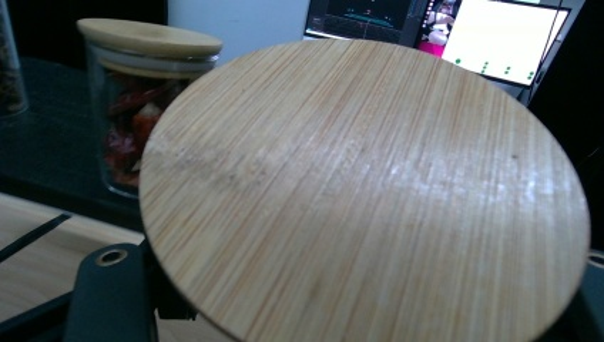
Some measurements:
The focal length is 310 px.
Question: Estimate how far from the lens point (267, 210) is. In centimeters, please. Spell it out.
Answer: Six centimetres.

Question: depth from camera for the lit monitor seen at (499, 36)
In centimeters, please. Spell it out.
Answer: One hundred sixty-seven centimetres.

Question: What depth would a depth sensor at the camera report for point (419, 156), in centimeters? Spell it out.
Answer: Seven centimetres.

